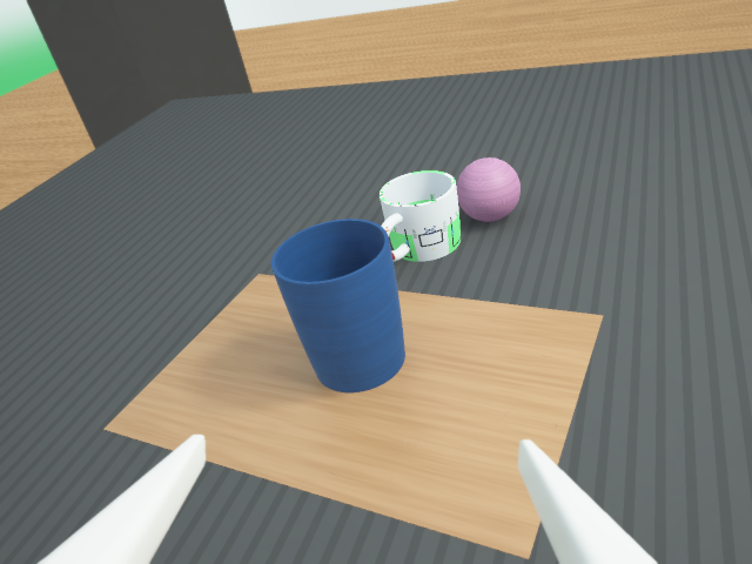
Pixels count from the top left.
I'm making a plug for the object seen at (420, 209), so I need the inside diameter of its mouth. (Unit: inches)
Around 2.6in
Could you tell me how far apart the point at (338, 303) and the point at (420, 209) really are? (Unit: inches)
Around 7.2in
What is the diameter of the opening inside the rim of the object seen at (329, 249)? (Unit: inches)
Around 3.1in
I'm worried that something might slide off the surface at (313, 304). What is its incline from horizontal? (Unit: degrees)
Around 88 deg
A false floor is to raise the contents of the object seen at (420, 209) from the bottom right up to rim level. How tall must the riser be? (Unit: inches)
Around 2.1in
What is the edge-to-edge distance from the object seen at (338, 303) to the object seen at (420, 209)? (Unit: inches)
Around 2.7in
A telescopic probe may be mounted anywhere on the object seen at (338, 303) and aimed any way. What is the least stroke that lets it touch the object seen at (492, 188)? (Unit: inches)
Around 6.4in
